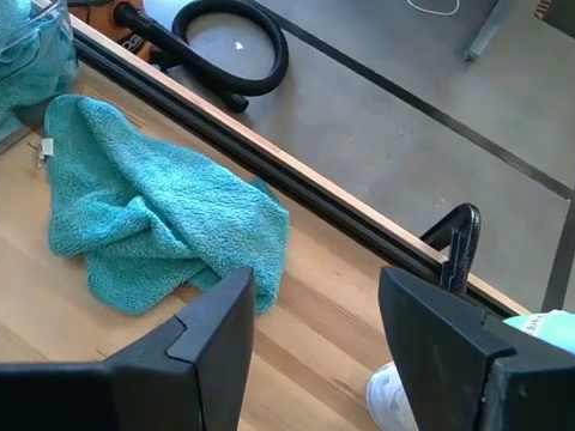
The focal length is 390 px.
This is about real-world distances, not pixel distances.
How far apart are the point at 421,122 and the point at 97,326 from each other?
1686mm

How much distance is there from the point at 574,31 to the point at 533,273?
1.78m

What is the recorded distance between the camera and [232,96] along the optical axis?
147.7 cm

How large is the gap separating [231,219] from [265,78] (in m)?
1.31

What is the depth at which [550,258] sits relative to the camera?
60.18 inches

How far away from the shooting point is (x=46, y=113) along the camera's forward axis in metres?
0.38

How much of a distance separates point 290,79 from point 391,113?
0.47 m

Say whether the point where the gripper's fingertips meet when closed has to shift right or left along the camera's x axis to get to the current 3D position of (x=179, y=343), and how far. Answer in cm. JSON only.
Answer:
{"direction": "left", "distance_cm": 2.8}

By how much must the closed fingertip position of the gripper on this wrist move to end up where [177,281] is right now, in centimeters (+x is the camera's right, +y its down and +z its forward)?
(-9.9, 3.5, 20.6)

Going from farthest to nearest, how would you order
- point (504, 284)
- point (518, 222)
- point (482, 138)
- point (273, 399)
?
point (482, 138), point (518, 222), point (504, 284), point (273, 399)

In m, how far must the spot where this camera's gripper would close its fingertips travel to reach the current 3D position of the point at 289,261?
0.25

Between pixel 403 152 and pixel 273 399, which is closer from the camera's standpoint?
pixel 273 399

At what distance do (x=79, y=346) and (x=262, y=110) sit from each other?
1.39m

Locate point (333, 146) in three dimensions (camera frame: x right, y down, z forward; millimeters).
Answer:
(185, -276, 1560)

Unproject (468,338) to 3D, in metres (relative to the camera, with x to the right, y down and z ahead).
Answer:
(0.031, 0.021, 0.066)

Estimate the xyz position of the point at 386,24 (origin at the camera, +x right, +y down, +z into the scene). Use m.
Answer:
(0.519, -1.004, 2.033)

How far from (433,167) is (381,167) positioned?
23.7cm

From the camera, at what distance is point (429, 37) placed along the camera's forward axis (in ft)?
6.72

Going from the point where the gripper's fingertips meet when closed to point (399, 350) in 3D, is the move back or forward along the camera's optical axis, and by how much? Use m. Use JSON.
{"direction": "back", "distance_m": 0.017}

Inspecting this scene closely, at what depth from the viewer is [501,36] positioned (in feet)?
7.18

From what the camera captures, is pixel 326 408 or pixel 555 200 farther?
pixel 555 200

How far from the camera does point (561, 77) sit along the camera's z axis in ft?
6.97

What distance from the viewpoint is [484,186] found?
64.14 inches

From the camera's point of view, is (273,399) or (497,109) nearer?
(273,399)

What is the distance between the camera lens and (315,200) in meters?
0.38

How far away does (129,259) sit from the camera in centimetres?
31.8

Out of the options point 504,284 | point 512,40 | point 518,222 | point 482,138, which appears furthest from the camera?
point 512,40
